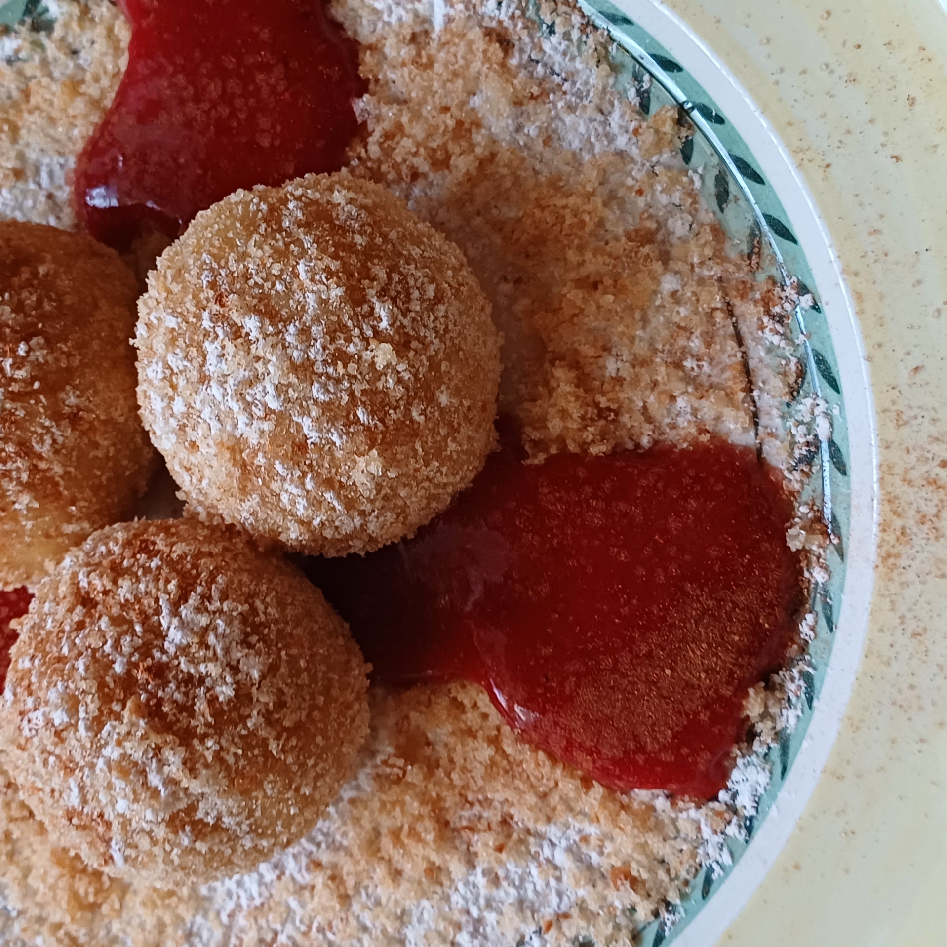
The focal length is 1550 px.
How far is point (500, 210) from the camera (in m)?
0.245
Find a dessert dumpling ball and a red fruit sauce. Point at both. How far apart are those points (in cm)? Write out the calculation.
Dessert dumpling ball: pixel (316, 367), depth: about 21.4 cm
Red fruit sauce: pixel (594, 606), depth: about 23.3 cm
Gap across the image: about 5.4 cm
Depth gap = 23.3 - 21.4 = 1.9 cm
Distance = sqrt(gap across the image^2 + depth gap^2) = sqrt(5.4^2 + 1.9^2) = 5.7 cm
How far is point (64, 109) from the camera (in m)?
0.257
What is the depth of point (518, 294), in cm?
24.5
